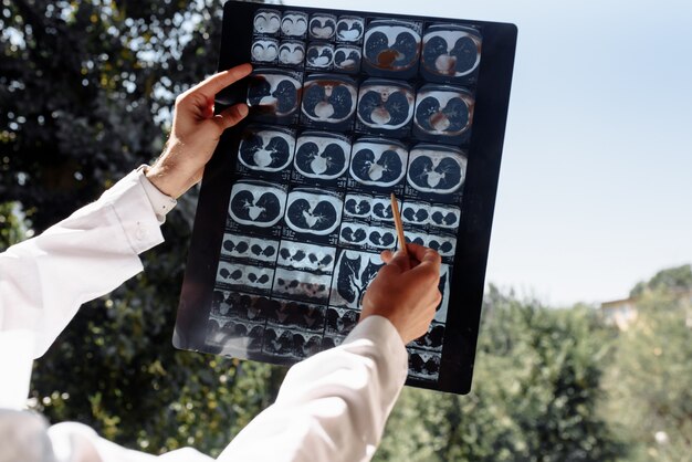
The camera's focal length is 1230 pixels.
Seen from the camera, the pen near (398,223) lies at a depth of 4.5 feet.
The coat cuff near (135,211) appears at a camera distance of 5.2 feet.
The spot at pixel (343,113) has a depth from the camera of 5.1 feet.
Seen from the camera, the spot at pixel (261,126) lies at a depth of 5.1 feet.
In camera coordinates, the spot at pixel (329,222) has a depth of 5.0 feet.
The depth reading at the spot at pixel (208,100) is 5.1 feet.
